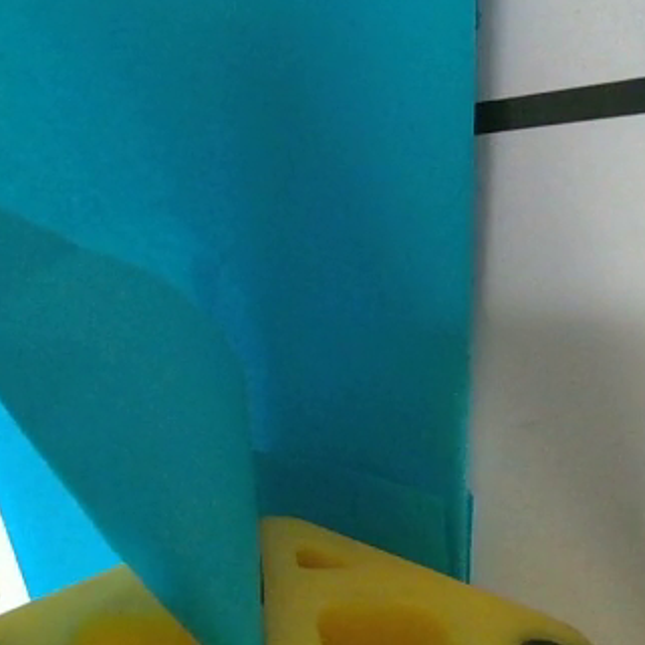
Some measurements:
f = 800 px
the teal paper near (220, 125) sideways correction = Left by 0.2 inches
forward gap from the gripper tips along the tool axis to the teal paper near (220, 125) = 1.8 inches
